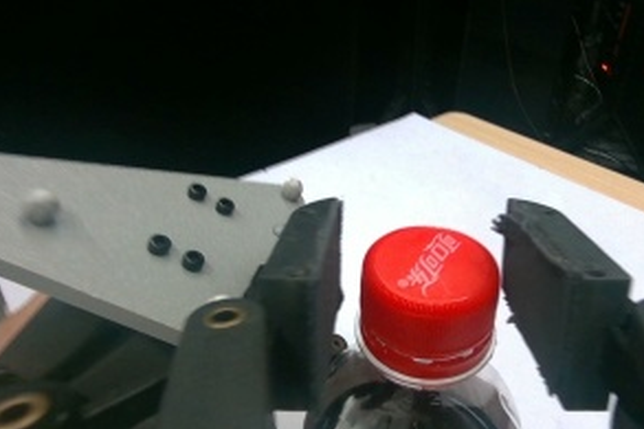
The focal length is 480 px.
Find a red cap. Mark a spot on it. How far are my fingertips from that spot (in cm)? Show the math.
Where the fingertips would meet: pixel (419, 236), depth ≈ 11.2 cm
Red cap: pixel (429, 291), depth ≈ 9.5 cm
Ahead = object depth - fingertip depth = 9.5 - 11.2 = -1.7 cm
Right of the fingertips ≈ 0.1 cm
Down from the fingertips ≈ 1.0 cm
Total distance = sqrt(ahead^2 + right^2 + down^2) = sqrt((-1.7)^2 + 0.1^2 + 1.0^2) = 2.0 cm
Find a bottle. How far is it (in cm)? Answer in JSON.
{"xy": [412, 412], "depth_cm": 10.3}
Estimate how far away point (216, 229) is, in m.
0.105
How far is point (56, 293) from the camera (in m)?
0.078
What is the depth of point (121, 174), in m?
0.097
